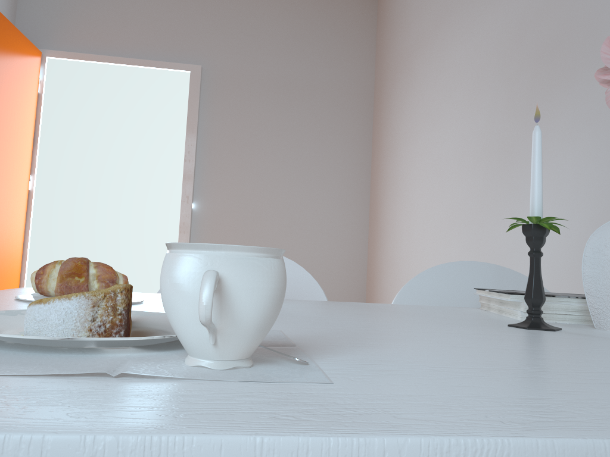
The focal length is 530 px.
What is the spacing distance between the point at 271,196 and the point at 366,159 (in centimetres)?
66

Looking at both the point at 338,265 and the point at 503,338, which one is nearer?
the point at 503,338

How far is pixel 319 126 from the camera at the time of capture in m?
3.38

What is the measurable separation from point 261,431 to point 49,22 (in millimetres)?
3571

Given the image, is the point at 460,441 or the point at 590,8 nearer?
the point at 460,441

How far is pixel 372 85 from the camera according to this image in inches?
136

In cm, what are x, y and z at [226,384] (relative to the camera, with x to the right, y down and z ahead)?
(-3, 8, 27)

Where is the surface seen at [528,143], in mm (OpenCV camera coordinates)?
(756, -249, 1666)

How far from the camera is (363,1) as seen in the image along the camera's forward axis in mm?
3488

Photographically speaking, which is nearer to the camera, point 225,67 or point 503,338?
point 503,338

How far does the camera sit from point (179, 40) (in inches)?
130

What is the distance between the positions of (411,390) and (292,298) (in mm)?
860

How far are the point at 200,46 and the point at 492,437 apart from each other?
133 inches

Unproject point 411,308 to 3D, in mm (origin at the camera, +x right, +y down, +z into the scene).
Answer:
(218, 153, 942)

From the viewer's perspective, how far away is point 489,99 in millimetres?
1932

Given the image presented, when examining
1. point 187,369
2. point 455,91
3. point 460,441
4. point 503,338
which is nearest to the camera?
point 460,441

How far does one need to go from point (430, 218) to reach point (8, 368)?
2.26 metres

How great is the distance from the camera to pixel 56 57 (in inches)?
124

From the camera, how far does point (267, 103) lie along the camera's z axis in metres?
3.34

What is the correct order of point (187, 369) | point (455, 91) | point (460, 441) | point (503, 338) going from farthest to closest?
1. point (455, 91)
2. point (503, 338)
3. point (187, 369)
4. point (460, 441)

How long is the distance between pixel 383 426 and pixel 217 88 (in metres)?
3.27

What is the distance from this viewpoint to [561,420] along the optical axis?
0.75 feet

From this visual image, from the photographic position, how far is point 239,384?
0.88 feet
